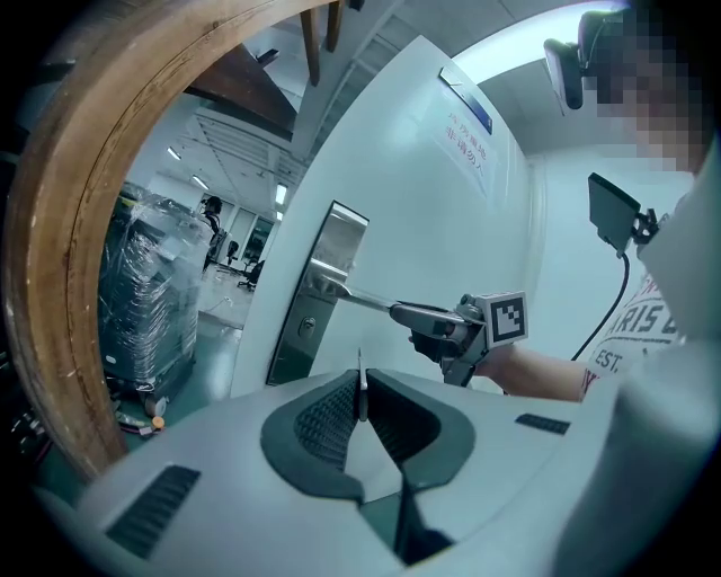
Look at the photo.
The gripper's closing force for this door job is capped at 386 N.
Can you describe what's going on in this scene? A person in a printed white shirt is using a hand-held gripper with a black-and-white marker on it at the handle of a pale door. The door has a paper sign with red writing, and beyond it is a room with ceiling lights, office chairs and a tall stack covered in clear plastic wrap. Another gripper's dark jaws are in the foreground.
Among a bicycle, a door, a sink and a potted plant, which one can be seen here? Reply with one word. Door
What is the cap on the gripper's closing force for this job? The closing force is capped at 386 N.
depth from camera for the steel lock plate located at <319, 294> 10.5 inches
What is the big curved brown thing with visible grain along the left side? A wooden frame or beam
